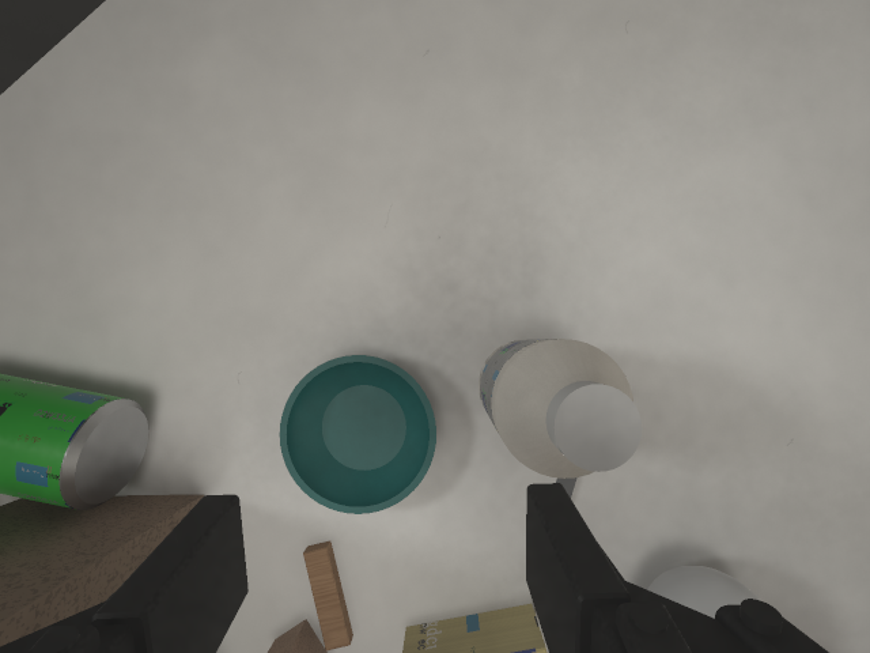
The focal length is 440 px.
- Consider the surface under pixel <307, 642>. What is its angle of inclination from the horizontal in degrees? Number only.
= 90
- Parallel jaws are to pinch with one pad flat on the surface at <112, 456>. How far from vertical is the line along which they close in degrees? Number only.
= 90
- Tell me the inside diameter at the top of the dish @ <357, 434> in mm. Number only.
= 90
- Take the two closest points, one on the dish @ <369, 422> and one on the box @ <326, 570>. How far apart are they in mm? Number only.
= 32
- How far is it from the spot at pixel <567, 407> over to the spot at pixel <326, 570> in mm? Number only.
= 219
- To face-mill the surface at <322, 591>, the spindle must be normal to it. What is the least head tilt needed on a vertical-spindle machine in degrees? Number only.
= 0
